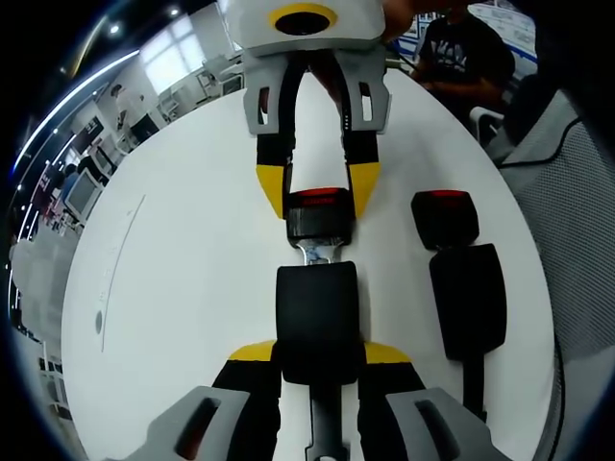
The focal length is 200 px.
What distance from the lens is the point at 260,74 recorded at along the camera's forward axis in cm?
9.7

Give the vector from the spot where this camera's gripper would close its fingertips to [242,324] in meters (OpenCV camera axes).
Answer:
(-0.058, 0.004, 0.024)

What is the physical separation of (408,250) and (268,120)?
140 millimetres

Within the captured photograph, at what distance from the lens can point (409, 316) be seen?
12.4 centimetres

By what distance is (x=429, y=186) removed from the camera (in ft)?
0.56

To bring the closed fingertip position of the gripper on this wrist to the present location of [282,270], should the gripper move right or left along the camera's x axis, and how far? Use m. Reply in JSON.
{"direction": "left", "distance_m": 0.022}

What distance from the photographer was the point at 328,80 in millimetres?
113

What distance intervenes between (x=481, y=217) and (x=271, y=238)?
0.662 feet

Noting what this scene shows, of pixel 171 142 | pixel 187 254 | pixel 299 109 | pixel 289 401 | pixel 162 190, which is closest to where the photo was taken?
pixel 289 401

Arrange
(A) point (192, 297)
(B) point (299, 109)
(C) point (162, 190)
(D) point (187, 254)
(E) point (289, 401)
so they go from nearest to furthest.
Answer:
(E) point (289, 401) < (A) point (192, 297) < (D) point (187, 254) < (C) point (162, 190) < (B) point (299, 109)

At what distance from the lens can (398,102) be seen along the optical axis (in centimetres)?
26.0

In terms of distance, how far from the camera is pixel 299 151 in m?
0.22

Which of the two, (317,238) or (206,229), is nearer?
(317,238)

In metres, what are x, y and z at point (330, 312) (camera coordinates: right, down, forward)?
(0.008, 0.037, 0.103)

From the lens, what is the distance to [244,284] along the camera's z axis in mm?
155

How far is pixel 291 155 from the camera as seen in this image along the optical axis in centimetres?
14.0

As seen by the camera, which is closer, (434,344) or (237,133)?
(434,344)

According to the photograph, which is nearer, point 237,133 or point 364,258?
point 364,258

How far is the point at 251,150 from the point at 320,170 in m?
0.11

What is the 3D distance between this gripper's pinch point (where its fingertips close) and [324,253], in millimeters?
60

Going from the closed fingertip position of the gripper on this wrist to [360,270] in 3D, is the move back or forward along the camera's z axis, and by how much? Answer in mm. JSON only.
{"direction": "forward", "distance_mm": 31}

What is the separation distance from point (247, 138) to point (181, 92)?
14.466 ft

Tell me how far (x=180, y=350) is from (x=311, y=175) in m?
0.21

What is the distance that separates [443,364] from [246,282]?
16.4cm

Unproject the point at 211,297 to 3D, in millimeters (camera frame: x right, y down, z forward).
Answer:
(-87, 46, 153)

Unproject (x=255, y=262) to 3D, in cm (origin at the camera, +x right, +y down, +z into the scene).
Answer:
(-4.9, 1.6, 16.2)

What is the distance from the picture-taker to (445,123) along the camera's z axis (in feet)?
0.72
